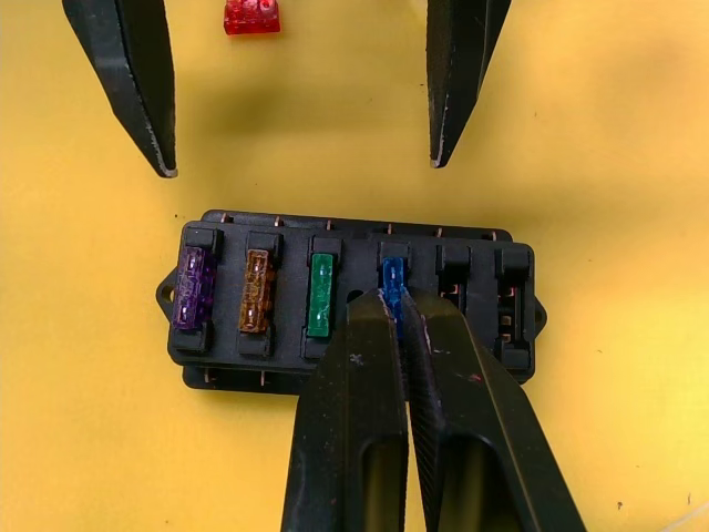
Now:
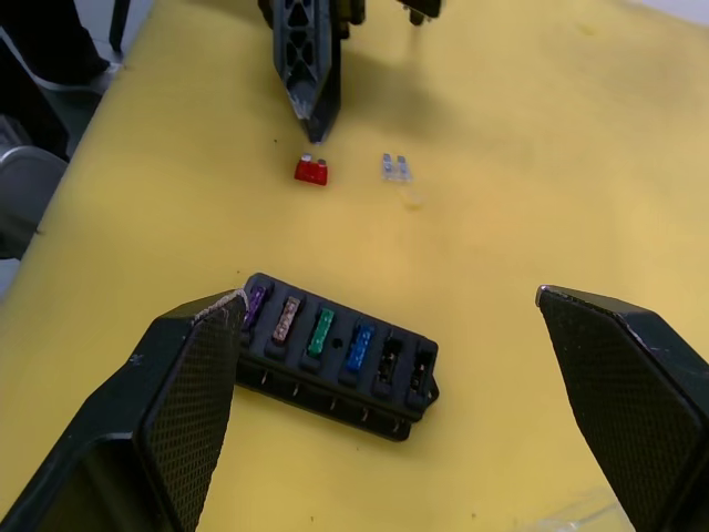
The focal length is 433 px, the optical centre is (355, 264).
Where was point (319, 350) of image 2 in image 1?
[325, 331]
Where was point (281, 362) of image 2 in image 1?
[273, 360]
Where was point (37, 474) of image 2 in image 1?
on the gripper
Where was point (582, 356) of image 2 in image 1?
on the gripper
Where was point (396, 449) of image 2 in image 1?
hidden
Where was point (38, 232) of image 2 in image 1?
out of view
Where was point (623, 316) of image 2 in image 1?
on the gripper
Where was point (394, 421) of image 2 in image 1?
hidden
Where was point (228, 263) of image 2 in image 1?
[165, 208]
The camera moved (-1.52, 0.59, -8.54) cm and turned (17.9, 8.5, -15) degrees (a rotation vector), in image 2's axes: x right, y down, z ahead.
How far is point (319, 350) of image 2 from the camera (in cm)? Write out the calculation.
Match in image 1: (325, 331)
Lens distortion: small
Without the rotation = (325, 331) rotated by (-17.9, -8.5, 15) degrees = (215, 463)
Parallax in y = 463 − 350 = 113 px
Pixels from centre = 463 − 264 = 199 px
Depth = (focal length × move down − pixels from centre × move ahead) / parallax = (433 × 0.59 − 199 × (-8.54)) / 113 = (255.47 − (-1699.46)) / 113 = 1954.93 / 113 = 17.3 cm
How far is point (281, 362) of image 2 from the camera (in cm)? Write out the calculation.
Match in image 1: (273, 360)
Lens distortion: small
Without the rotation = (273, 360) rotated by (-17.9, -8.5, 15) degrees = (143, 485)
Parallax in x = 143 − 281 = -138 px
Pixels from centre = 143 − 355 = -212 px
Depth = (focal length × move right − pixels from centre × move ahead) / parallax = (433 × (-1.52) − (-212) × (-8.54)) / (-138) = (-658.16 − 1810.48) / (-138) = -2468.64 / (-138) = 17.9 cm
